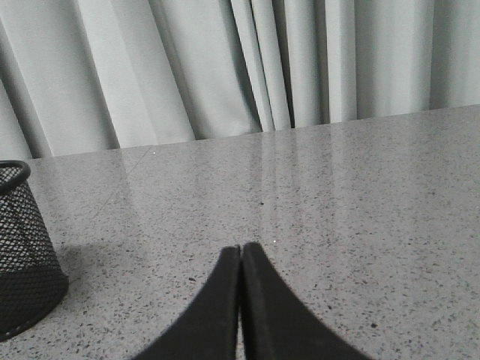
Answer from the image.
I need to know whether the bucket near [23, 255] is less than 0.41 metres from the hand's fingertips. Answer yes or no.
Yes
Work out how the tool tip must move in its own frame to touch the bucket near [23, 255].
0.143 metres to the left, then 0.066 metres down, then 0.112 metres forward
